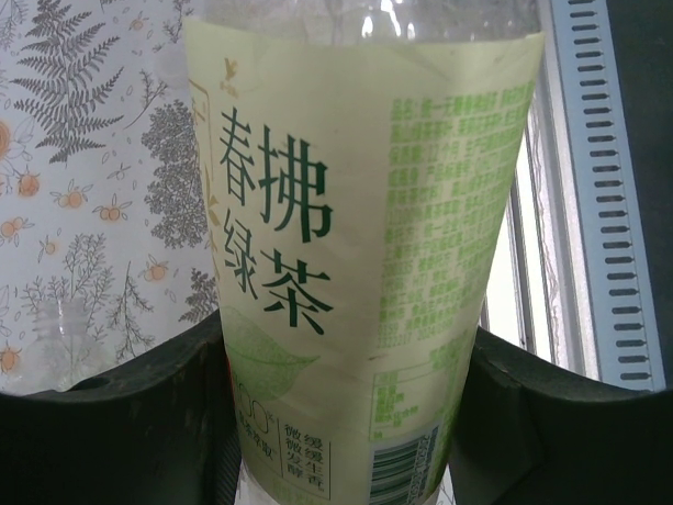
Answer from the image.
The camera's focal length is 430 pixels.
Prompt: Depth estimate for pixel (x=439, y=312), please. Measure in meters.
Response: 0.067m

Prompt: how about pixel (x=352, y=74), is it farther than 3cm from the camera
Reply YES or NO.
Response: YES

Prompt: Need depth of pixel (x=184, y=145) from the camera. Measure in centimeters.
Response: 33.9cm

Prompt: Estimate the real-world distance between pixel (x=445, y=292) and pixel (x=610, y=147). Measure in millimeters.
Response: 311mm

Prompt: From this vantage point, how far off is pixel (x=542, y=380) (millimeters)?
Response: 78mm

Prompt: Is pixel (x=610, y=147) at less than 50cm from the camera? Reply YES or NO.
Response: YES

